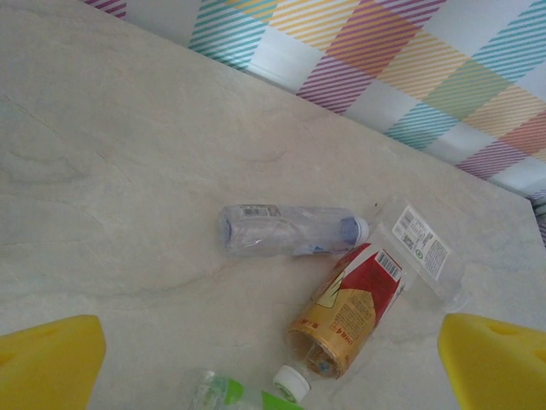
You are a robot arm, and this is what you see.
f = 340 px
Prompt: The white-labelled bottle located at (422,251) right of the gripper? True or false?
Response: True

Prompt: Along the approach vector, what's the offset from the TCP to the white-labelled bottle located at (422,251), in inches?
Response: 11

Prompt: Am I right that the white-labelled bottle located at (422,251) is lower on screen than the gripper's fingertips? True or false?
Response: False

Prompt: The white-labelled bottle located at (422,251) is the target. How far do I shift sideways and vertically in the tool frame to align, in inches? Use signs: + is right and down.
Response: [8, 6]

